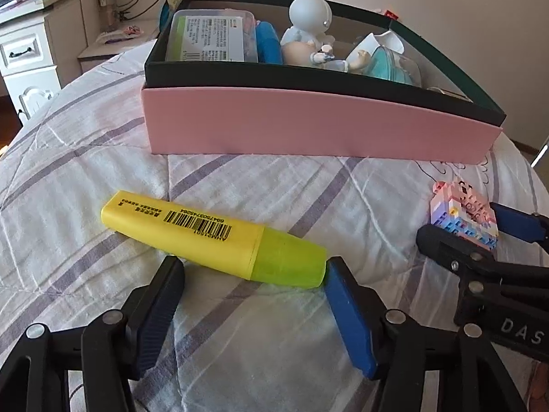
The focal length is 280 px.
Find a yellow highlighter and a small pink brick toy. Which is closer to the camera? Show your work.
Yellow highlighter: at (246, 250), depth ≈ 10.4 cm
Small pink brick toy: at (459, 208), depth ≈ 13.1 cm
Compare the depths: 10.4 < 13.1
Closer to the camera: yellow highlighter
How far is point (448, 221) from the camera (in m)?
0.131
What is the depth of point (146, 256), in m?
0.115
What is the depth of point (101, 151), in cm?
15.3
